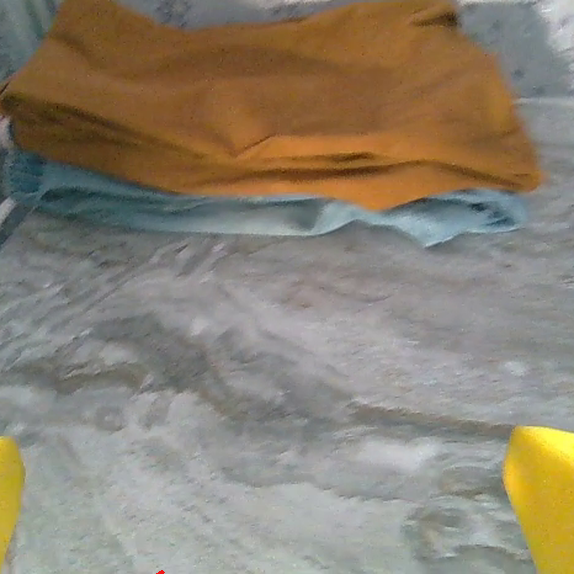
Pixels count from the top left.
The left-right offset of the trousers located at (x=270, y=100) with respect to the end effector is 9 millimetres right.
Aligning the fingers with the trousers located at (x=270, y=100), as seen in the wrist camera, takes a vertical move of 38 millimetres up.
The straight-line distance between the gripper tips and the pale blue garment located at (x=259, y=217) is 274 millimetres.
